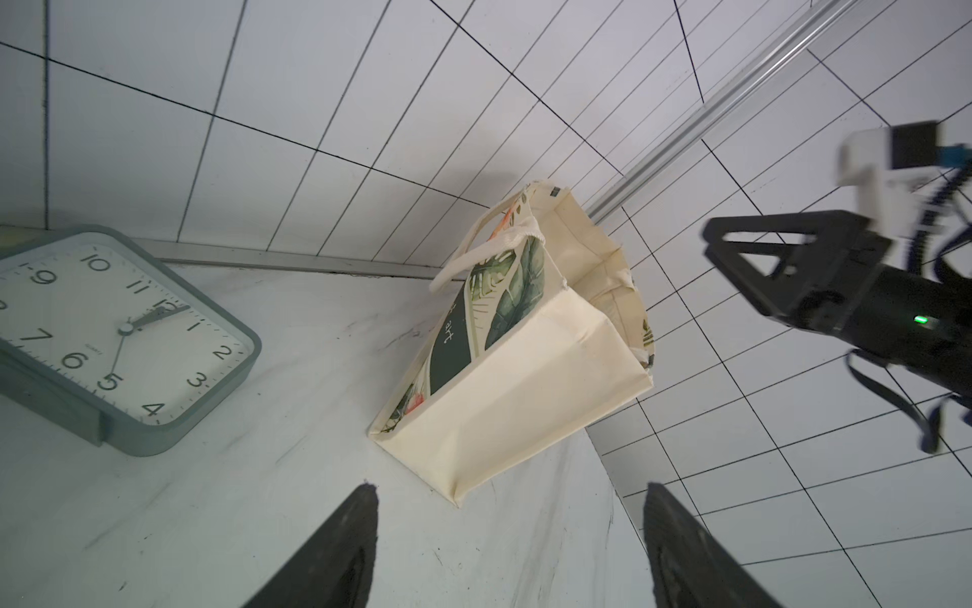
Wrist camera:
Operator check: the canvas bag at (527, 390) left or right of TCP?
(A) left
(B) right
B
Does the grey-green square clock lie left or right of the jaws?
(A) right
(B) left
B
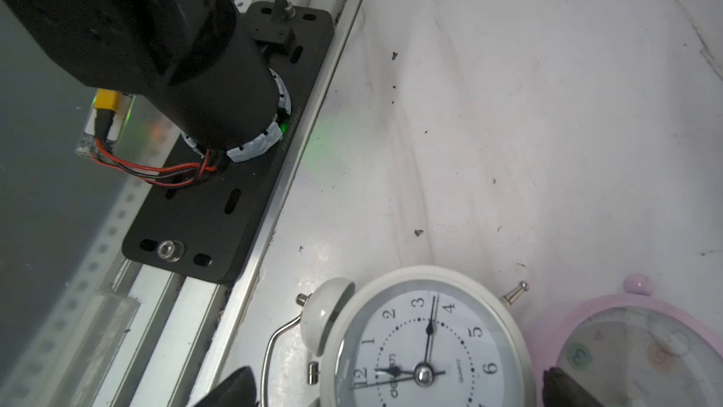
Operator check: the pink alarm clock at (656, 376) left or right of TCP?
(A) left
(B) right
B
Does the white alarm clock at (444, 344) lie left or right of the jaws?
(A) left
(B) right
B
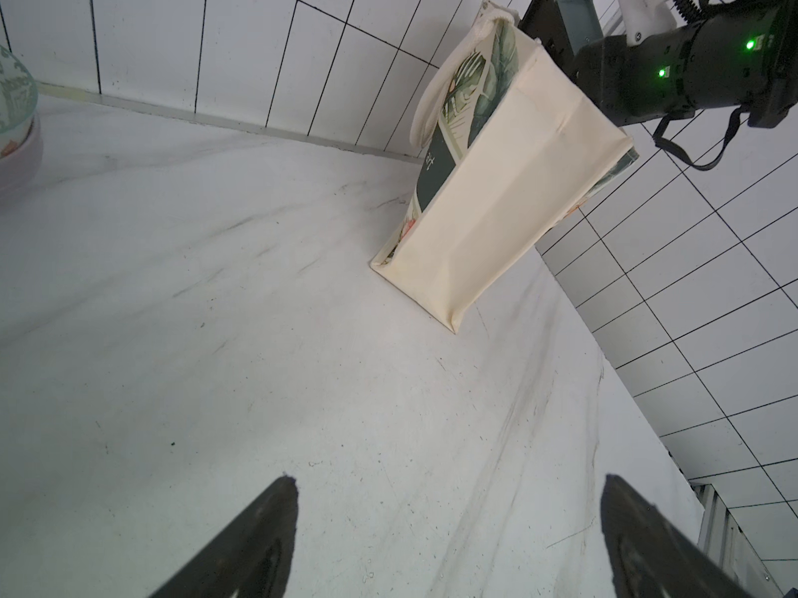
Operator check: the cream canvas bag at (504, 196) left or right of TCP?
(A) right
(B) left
A
